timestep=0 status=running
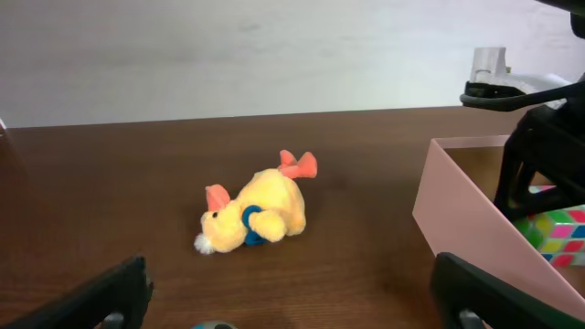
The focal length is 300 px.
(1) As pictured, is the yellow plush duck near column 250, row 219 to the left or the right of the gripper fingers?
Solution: left
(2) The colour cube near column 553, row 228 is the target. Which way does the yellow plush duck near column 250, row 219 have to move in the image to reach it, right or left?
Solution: right
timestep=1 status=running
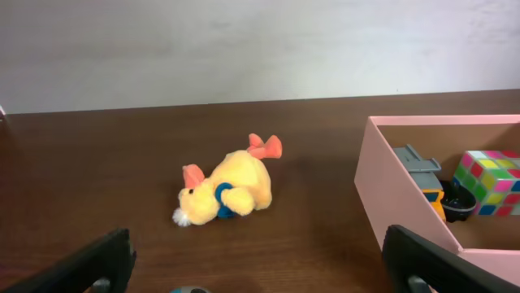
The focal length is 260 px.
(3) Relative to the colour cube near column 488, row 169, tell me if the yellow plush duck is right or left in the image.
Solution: left
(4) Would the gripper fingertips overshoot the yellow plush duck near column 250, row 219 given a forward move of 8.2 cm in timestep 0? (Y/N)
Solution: N
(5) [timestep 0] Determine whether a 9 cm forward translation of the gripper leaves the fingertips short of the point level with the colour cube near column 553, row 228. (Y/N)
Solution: Y
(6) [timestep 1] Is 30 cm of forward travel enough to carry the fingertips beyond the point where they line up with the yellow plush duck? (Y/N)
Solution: Y
